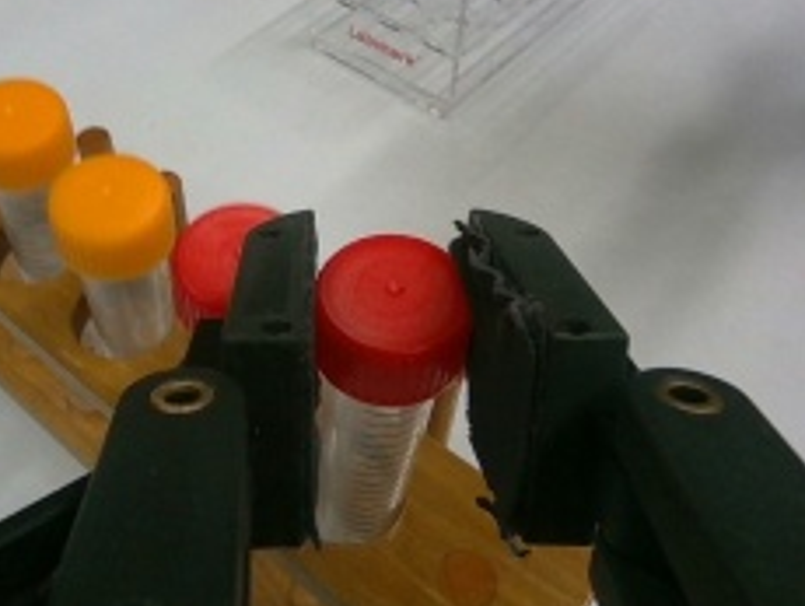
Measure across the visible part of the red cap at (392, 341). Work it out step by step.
True size ≈ 2.0 cm
Endpoints: (392, 236), (392, 404)
Size in the image = 404 - 236 = 168 px
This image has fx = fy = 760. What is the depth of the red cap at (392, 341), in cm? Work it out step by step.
Depth = focal length · true size / size in the image = 760 · 2.0 / 168 = 9.0 cm
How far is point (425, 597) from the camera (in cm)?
12.6
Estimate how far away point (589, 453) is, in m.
0.07
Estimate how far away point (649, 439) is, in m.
0.07
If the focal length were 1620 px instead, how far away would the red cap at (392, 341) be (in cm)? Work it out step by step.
Depth = focal length · true size / size in the image = 1620 · 2.0 / 168 = 19.3 cm
